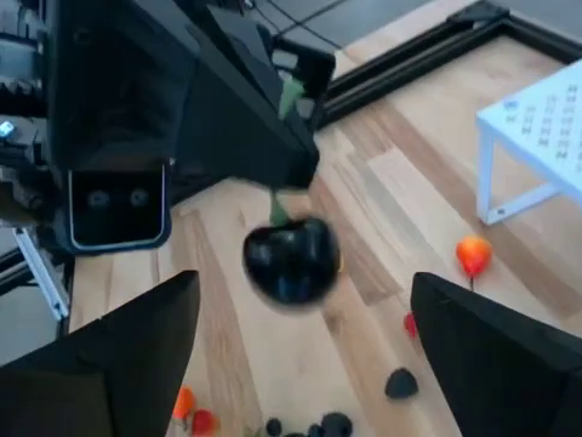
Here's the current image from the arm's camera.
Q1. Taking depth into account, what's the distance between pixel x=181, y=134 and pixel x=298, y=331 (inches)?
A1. 12.8 in.

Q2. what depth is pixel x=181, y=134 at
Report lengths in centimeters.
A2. 10.9 cm.

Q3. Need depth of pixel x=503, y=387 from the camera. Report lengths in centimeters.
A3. 7.2 cm.

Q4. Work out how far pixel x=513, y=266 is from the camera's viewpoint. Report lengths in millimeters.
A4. 370 mm.

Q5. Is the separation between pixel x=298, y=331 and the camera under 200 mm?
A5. No.

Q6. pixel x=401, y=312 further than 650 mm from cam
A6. No.

